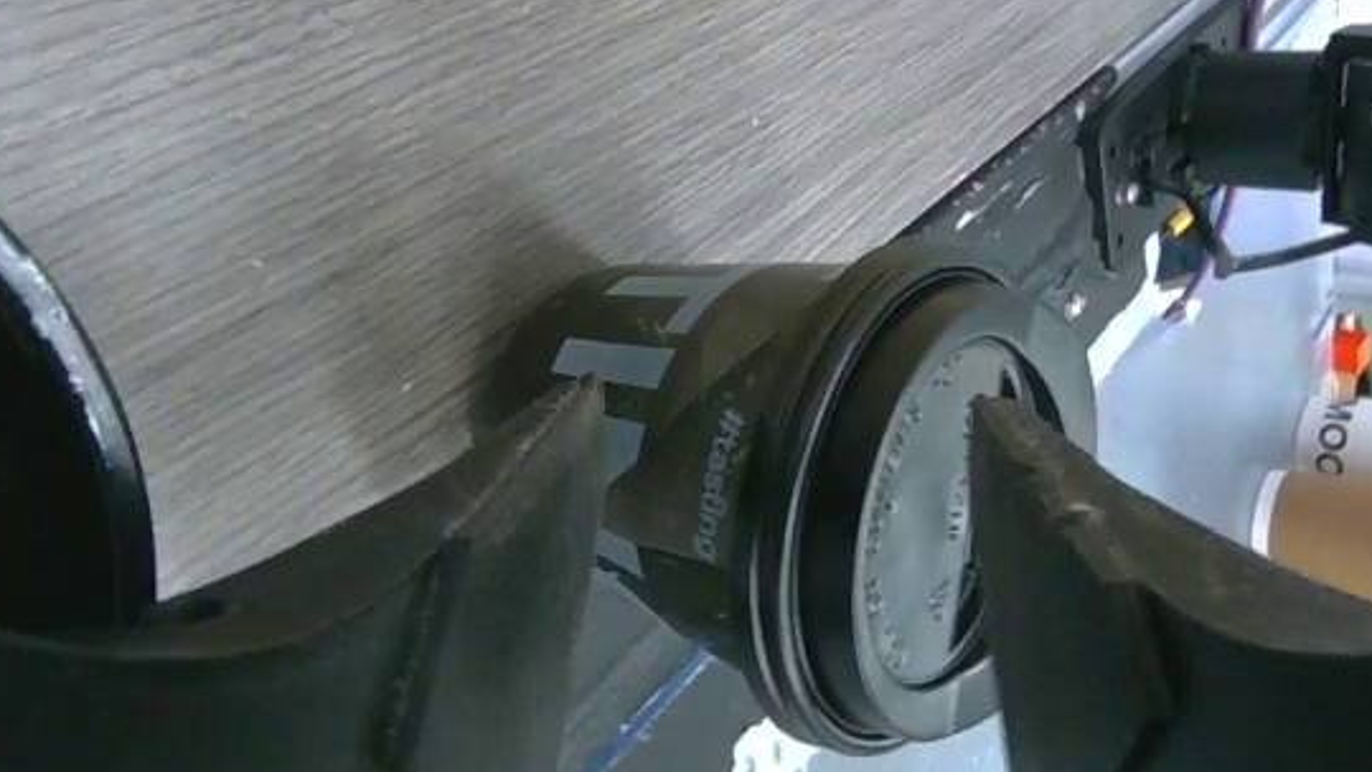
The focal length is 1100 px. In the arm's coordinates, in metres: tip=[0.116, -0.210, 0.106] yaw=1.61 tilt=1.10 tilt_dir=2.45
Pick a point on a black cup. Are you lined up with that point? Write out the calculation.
Black cup: pixel (796, 377)
Spot straight below the gripper: (383, 324)
Offset right in the image ≈ 0.013 m
Offset up in the image ≈ 0.000 m
Image right, in the arm's axes = (cos(yaw), sin(yaw)) = (cos(1.61), sin(1.61)) = (-0.039, 0.999)
Image up, in the arm's axes = (-sin(yaw), cos(yaw)) = (-0.999, -0.039)
Move = offset right × image right + offset up × image up = 0.013 × (-0.039, 0.999) + 0.000 × (-0.999, -0.039) = (-0.001, 0.013) m
Target = tip + move = (0.116, -0.210) + (-0.001, 0.013) = (0.115, -0.197) m
Length of the move = √((-0.001)² + 0.013²) = 0.013 m
Lined up (within 0.02 m)? 0.013 < 0.02, so yes
